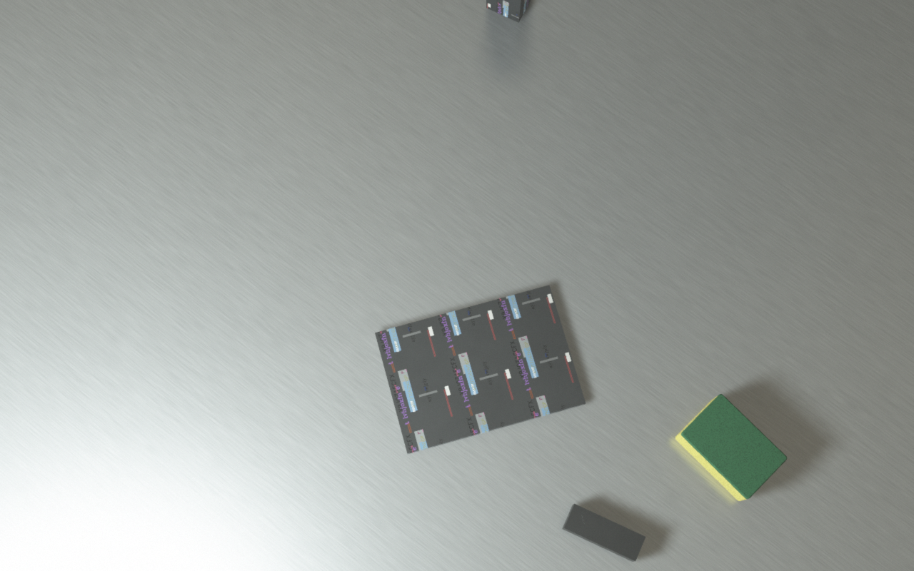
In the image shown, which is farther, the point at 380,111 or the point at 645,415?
the point at 380,111

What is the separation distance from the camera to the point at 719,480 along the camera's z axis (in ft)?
4.062

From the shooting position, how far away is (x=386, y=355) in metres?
1.272

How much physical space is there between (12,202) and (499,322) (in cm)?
56.3

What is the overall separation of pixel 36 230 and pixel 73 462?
264mm

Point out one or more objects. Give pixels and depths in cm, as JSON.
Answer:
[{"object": "sponge", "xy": [731, 448], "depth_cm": 121.4}, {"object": "block", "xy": [603, 532], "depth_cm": 121.0}]

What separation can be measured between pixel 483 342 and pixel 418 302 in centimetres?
8.6

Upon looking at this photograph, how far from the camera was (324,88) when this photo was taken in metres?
1.356

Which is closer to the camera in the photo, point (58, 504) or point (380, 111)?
point (58, 504)

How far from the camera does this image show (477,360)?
127.0 cm

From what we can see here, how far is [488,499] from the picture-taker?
4.080 feet

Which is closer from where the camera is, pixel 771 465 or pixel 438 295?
pixel 771 465

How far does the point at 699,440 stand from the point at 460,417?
0.817ft

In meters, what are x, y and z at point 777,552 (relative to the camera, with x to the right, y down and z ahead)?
(0.333, 0.277, 1.229)

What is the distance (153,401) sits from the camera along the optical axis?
1270mm

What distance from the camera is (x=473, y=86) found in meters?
1.355

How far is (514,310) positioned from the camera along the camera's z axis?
1.283 meters

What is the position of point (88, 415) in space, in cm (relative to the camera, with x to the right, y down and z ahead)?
(-39.6, 13.9, 126.7)
